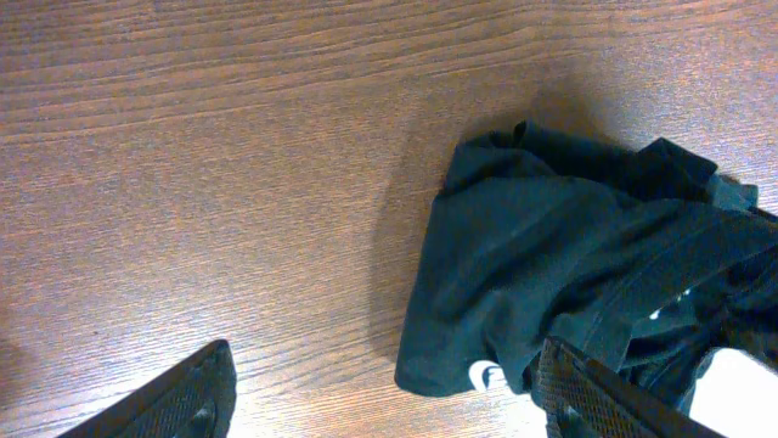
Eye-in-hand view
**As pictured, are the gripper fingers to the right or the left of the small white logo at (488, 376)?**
Left.

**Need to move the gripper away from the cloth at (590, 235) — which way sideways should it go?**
Left.

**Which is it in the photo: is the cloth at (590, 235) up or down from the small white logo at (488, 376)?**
Up.

